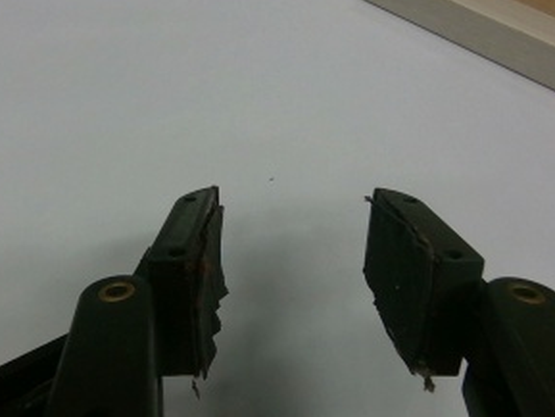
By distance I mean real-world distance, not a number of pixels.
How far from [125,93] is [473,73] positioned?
16.4 centimetres

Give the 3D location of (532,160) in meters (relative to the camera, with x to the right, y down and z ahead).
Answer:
(0.108, -0.020, 0.181)

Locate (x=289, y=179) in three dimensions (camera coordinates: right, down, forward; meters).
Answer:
(0.004, -0.011, 0.164)

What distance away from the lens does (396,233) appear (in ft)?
0.295

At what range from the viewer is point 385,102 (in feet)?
0.627

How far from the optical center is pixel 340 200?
16.1cm

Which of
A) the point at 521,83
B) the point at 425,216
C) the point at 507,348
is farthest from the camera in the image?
the point at 521,83

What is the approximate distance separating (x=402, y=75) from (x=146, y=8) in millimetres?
133

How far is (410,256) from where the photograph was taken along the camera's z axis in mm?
84

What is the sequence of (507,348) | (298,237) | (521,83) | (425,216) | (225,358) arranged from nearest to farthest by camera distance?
(507,348)
(425,216)
(225,358)
(298,237)
(521,83)

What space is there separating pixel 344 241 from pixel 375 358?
4.1 cm

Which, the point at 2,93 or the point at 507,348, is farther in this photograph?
the point at 2,93

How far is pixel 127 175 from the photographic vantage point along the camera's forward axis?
15.8 cm

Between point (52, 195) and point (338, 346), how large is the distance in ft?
0.378

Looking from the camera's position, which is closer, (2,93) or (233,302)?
(233,302)

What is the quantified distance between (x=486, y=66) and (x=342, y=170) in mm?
103

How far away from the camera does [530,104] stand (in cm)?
19.9

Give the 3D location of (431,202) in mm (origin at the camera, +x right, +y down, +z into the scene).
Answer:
(59, -2, 164)

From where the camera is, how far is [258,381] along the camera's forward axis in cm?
12.4

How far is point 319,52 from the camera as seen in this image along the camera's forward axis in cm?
20.5

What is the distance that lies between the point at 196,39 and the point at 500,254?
0.536 ft

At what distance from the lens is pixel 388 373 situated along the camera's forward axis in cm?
12.9

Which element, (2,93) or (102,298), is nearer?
(102,298)
